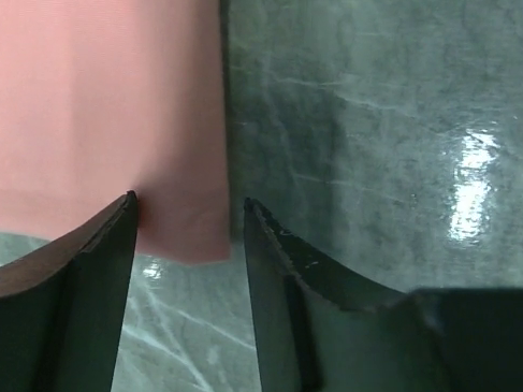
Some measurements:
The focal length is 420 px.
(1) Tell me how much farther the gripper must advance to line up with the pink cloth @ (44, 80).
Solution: The gripper's remaining advance to be level with the pink cloth @ (44, 80) is 4.3 cm.
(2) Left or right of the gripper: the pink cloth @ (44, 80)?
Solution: Relative to the gripper, the pink cloth @ (44, 80) is on the left.
